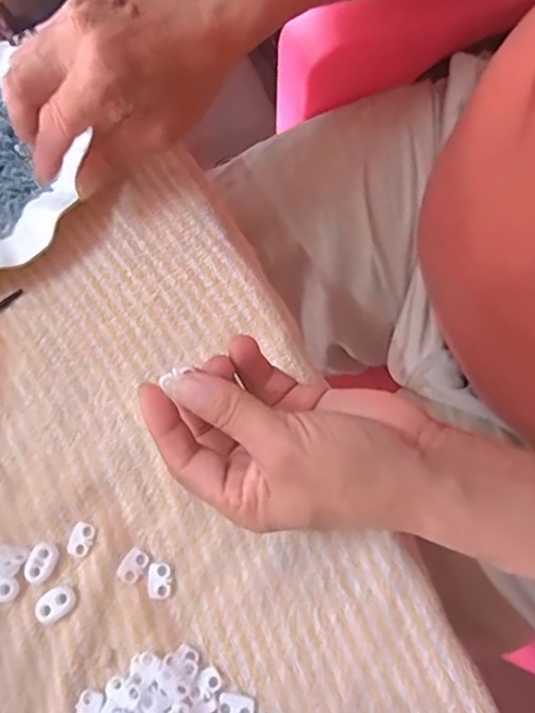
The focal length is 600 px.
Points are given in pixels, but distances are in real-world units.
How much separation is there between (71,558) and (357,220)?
0.29 meters

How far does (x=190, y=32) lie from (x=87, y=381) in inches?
8.13

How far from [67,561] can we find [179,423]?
11.3 centimetres

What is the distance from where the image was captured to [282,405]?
0.31 meters

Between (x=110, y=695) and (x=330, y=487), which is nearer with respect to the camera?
(x=330, y=487)

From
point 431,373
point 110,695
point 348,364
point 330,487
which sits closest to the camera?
point 330,487

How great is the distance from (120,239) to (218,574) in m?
0.22

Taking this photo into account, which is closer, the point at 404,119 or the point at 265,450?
the point at 265,450

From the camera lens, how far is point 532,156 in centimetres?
30.6

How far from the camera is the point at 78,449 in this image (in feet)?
1.14

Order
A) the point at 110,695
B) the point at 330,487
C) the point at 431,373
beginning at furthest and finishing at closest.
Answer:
the point at 431,373, the point at 110,695, the point at 330,487

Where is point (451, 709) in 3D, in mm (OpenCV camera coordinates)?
(91, 175, 300)

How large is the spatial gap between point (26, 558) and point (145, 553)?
2.57 inches

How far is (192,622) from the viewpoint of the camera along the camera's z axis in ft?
1.04

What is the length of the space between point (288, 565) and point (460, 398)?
18.1cm

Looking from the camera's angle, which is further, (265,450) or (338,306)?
(338,306)

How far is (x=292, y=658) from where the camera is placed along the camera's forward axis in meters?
0.31

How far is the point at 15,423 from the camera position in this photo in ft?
1.15

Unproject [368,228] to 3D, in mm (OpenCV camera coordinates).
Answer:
(72, -92, 439)

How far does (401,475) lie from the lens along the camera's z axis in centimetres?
26.0

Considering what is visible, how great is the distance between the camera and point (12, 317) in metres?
0.37

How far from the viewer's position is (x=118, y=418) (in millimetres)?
351

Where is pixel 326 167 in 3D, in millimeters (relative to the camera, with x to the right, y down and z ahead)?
(42, -137, 442)
